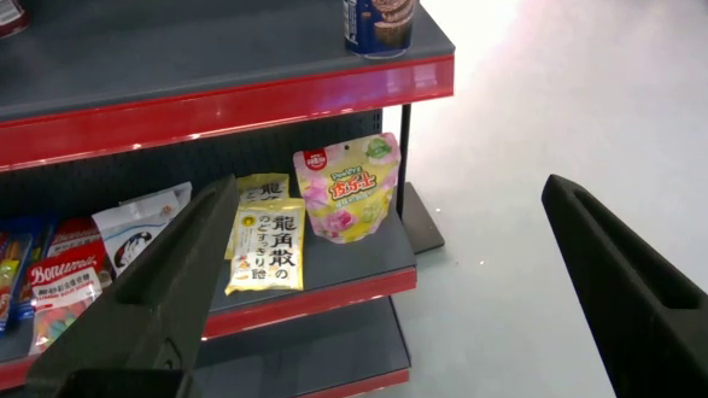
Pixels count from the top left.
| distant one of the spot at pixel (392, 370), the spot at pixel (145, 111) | The spot at pixel (392, 370) |
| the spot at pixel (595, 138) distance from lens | 173 centimetres |
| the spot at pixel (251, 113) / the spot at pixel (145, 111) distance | 9 centimetres |
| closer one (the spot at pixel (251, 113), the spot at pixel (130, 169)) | The spot at pixel (251, 113) |
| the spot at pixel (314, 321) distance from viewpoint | 106 centimetres |
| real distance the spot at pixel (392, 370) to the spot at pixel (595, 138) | 141 centimetres |
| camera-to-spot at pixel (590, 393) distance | 113 centimetres |
